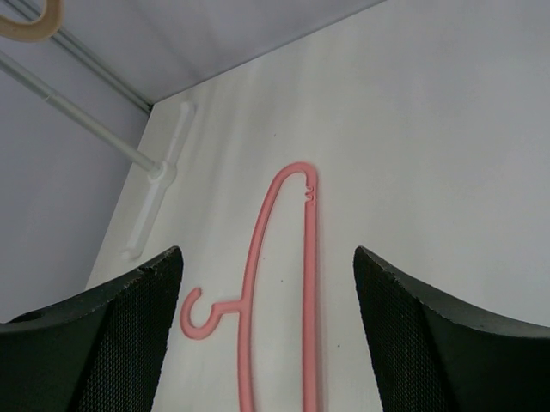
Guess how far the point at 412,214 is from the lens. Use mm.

Maybe 383 millimeters.

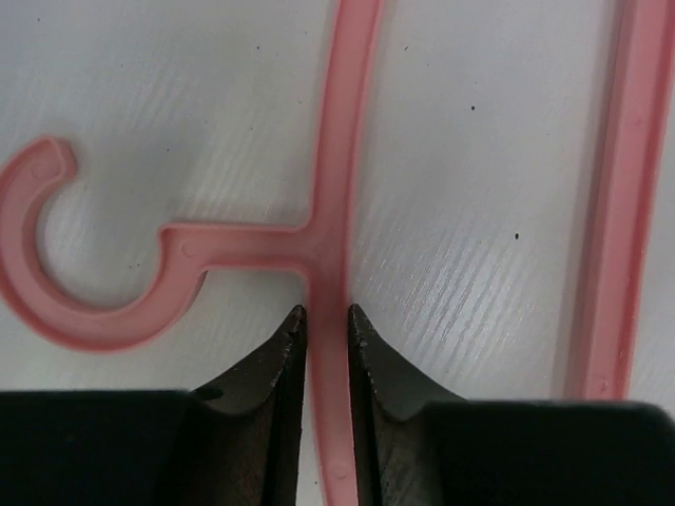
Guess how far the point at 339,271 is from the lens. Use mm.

Maybe 145 millimeters.

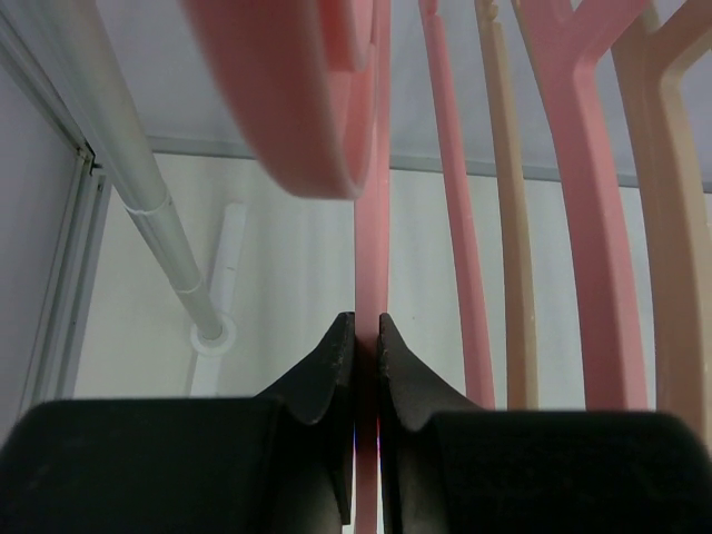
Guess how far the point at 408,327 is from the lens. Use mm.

Maybe 609 millimeters.

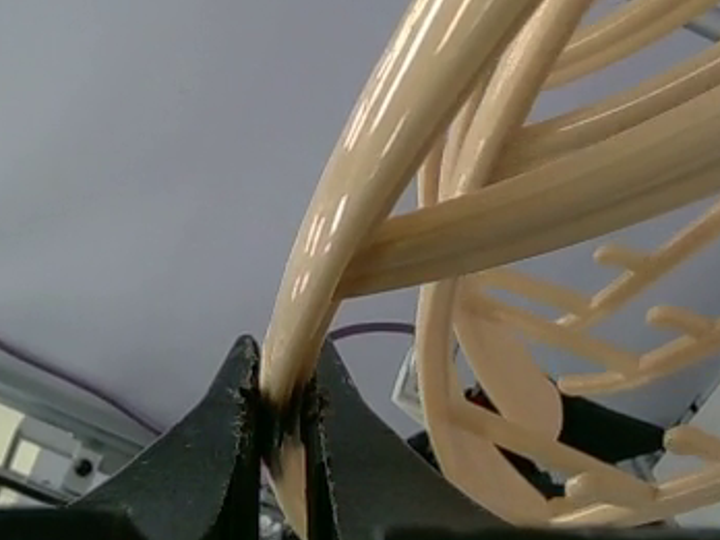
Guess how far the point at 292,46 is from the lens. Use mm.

Maybe 813 millimeters.

